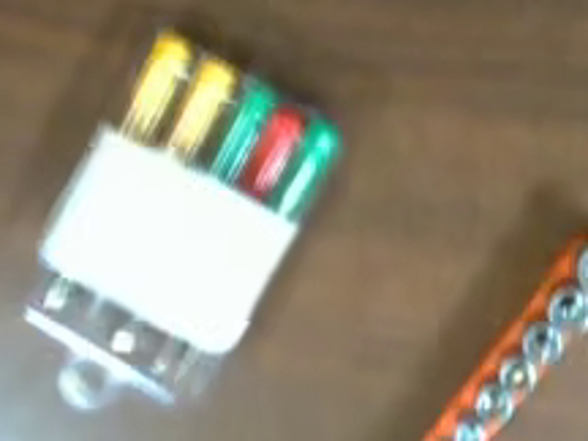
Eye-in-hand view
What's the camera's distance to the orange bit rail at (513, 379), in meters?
I'd say 0.286m.

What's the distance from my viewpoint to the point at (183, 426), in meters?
Roughly 0.323m from the viewpoint.

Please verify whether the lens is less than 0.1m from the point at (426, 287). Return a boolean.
false

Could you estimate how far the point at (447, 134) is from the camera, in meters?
Somewhere near 0.290m.

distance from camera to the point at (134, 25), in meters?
It's 0.303m away.

